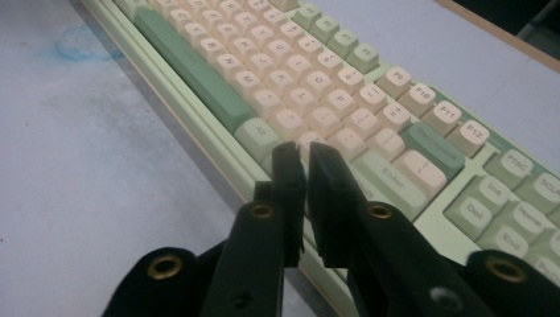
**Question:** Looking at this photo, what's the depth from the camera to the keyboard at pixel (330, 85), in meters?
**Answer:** 0.179

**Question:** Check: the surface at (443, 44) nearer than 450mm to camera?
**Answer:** yes

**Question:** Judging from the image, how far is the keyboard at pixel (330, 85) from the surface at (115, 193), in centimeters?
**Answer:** 13.6

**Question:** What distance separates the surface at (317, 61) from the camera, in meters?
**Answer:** 0.189

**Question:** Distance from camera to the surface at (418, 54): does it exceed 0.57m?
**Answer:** no

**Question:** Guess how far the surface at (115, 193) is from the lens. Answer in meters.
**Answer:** 0.145

